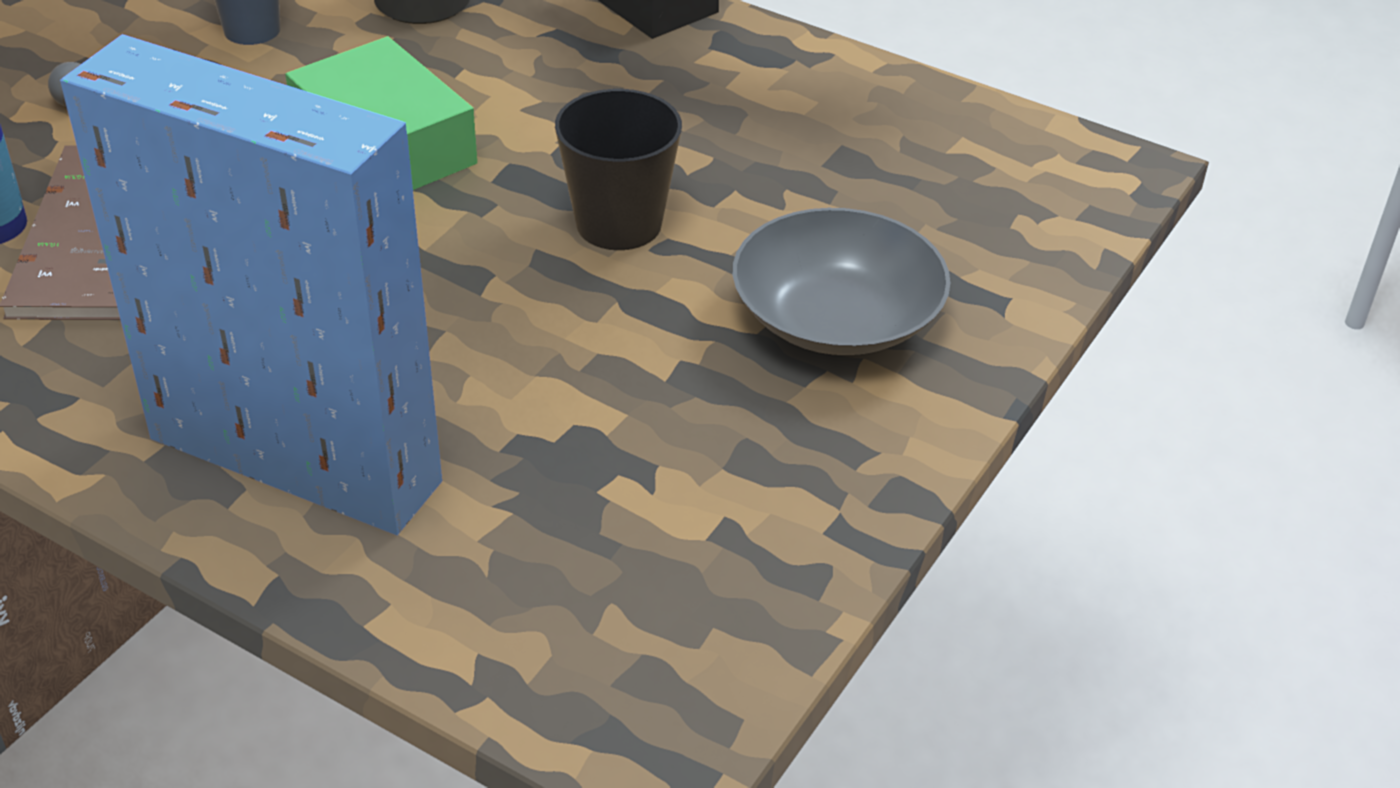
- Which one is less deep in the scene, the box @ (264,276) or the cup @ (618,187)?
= box
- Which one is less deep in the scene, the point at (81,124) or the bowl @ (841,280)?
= point at (81,124)
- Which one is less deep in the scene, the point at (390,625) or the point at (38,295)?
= point at (390,625)
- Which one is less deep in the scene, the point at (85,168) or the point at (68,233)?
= point at (85,168)
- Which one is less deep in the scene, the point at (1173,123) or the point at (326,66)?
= point at (326,66)
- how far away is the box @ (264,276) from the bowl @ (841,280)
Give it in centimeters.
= 45
